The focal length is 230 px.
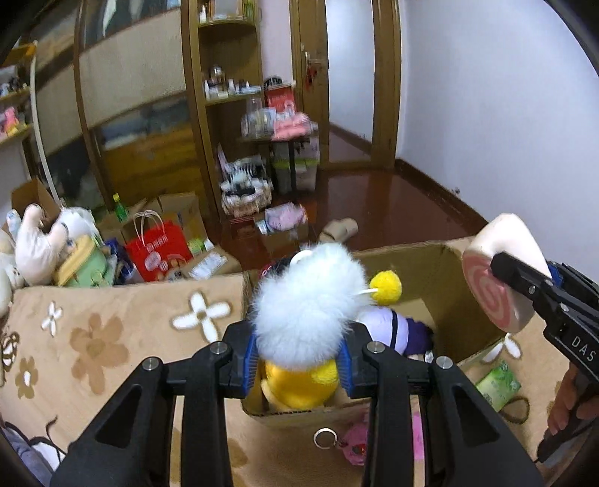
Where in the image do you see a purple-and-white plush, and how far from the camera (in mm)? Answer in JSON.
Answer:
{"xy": [397, 329], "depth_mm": 228}

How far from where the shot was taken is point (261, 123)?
1.041m

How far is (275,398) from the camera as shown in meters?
0.178

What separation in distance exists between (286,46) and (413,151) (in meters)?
1.342

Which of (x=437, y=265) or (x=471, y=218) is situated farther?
(x=471, y=218)

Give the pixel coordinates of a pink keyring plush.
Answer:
[355, 446]

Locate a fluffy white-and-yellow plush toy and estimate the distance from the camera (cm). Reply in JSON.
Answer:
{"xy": [303, 322], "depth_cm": 8.0}

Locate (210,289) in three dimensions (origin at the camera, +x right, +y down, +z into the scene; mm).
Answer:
(-138, 72, 349)

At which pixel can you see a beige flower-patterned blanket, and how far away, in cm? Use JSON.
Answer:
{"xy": [112, 337], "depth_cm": 26.8}

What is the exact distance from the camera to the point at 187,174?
44.76 inches

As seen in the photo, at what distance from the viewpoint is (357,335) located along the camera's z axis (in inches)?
3.36

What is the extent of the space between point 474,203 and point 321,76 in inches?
55.56

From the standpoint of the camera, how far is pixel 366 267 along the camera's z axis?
249 mm

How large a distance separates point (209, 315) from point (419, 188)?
1.865 metres

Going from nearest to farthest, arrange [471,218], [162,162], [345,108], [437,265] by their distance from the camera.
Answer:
[437,265] < [162,162] < [471,218] < [345,108]

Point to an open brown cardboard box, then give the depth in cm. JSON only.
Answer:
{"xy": [422, 269], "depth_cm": 26.6}

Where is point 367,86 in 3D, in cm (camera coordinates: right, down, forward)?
(57.8, -129.4, 150.4)

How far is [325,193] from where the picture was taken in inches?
62.51

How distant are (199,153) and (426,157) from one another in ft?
5.386

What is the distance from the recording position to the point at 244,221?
1153mm

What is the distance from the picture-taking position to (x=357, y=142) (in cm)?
182.3

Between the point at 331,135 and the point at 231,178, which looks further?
the point at 331,135
